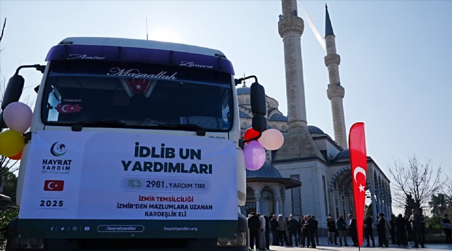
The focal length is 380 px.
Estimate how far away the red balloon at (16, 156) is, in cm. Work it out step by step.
Endpoints: (8, 158), (23, 149)
Actual size ≈ 22.0 cm
Size in the image = √((23 - 8)² + (158 - 149)²) = 17 px
Distance = focal length · actual size / size in the image = 380 · 22.0 / 17 = 491.8 cm
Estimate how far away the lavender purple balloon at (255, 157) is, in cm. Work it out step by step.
Endpoints: (254, 140), (254, 170)
Actual size ≈ 40.0 cm
Size in the image = 170 - 140 = 30 px
Distance = focal length · actual size / size in the image = 380 · 40.0 / 30 = 506.7 cm
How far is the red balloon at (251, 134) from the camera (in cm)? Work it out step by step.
Endpoints: (243, 134), (260, 134)
Actual size ≈ 22.8 cm
Size in the image = 260 - 243 = 17 px
Distance = focal length · actual size / size in the image = 380 · 22.8 / 17 = 509.6 cm
